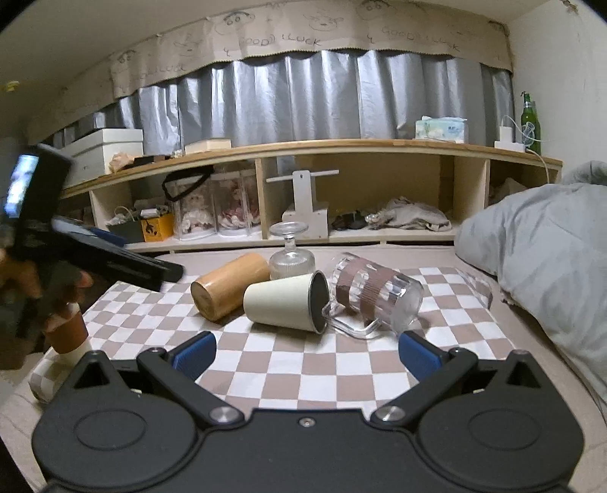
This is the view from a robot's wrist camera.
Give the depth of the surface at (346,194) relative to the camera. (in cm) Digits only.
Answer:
101.7
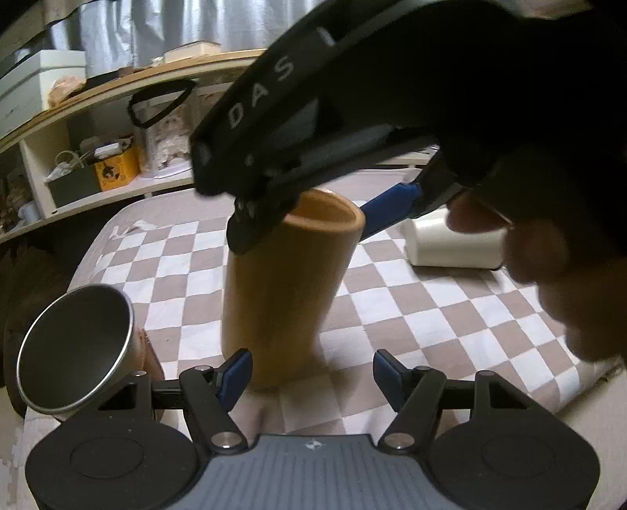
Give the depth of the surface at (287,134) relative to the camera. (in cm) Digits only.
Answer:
7.1
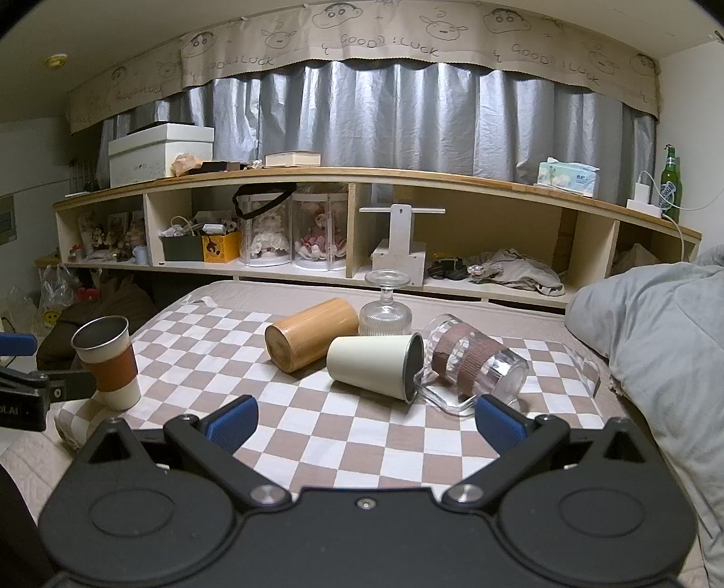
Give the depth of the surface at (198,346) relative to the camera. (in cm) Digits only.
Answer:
49.0
